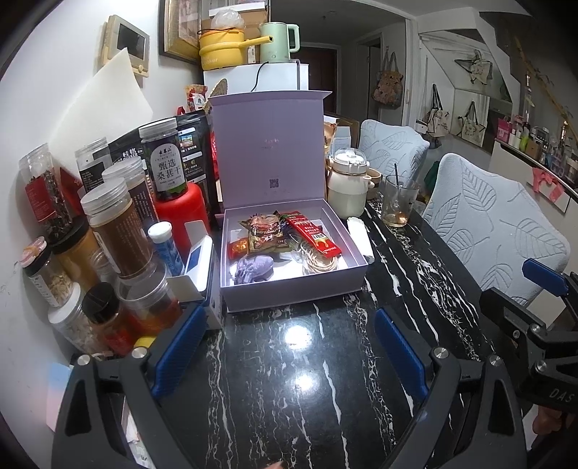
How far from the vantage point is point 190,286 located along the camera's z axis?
0.768 ft

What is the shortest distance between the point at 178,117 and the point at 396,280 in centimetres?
51.1

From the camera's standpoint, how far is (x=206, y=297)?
10.07 inches

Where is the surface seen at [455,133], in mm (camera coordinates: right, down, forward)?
(1773, -1170, 1618)

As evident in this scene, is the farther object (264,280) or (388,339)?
(264,280)

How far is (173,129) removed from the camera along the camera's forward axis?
24.8cm

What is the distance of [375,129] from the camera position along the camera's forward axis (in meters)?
0.822

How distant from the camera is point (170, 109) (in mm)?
646

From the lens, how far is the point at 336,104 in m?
3.228

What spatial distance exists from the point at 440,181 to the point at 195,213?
0.599 metres

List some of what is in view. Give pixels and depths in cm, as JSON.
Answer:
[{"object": "open lilac box", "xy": [289, 292], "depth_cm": 31.6}, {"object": "red packet", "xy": [314, 236], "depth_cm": 39.9}, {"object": "red canister", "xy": [182, 213], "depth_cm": 30.1}, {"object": "brown snack packet", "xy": [265, 234], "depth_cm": 37.6}, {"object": "purple soft pouch", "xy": [253, 268], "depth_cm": 35.1}, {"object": "small orange sweet", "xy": [238, 249], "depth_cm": 39.3}]

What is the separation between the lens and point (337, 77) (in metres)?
2.891

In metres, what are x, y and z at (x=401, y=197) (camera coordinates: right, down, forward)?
(0.256, -0.104, 0.444)

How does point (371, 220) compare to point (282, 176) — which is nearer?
point (282, 176)

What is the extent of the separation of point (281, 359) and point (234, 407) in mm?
90

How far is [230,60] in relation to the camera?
73.3 centimetres

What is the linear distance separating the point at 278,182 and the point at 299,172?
0.048 meters

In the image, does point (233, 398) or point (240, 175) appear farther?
point (240, 175)
